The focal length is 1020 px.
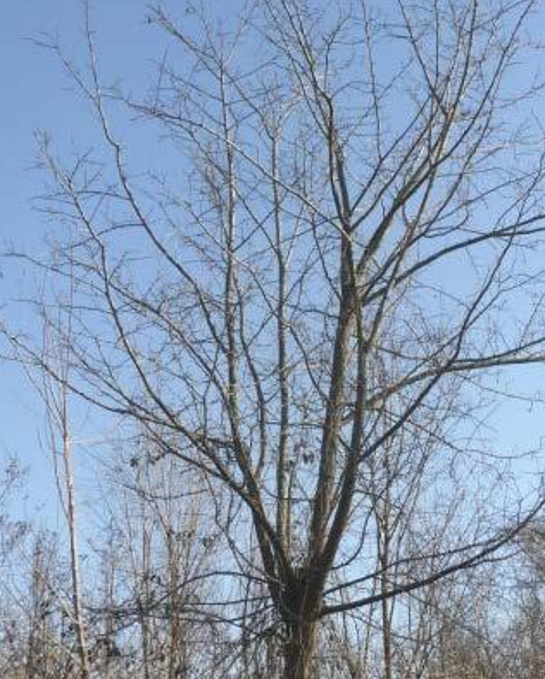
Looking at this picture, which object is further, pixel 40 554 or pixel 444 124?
pixel 40 554

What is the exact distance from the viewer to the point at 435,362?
673 cm

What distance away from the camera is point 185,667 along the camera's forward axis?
6.62 meters

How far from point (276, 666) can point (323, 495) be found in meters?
1.15

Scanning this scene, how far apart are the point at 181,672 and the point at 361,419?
78.7 inches

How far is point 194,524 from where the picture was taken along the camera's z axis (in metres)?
7.27

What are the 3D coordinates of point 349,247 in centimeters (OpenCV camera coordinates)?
(53, -63, 697)

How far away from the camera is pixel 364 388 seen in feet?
21.2

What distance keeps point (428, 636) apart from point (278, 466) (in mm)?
2350

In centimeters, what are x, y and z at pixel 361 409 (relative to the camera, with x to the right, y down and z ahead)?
(56, 44, 640)

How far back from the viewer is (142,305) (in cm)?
692

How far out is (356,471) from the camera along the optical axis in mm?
6390

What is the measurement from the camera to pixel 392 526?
968 centimetres

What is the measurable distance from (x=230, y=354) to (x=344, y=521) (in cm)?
145

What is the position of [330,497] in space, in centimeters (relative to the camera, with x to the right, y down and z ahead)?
(37, 102, 653)

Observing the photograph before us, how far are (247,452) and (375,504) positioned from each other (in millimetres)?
1030

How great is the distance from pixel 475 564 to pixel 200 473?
2.04 m

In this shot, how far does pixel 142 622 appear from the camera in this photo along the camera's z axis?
6.69 metres

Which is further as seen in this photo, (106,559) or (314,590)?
(106,559)

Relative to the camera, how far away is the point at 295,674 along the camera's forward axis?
631 centimetres
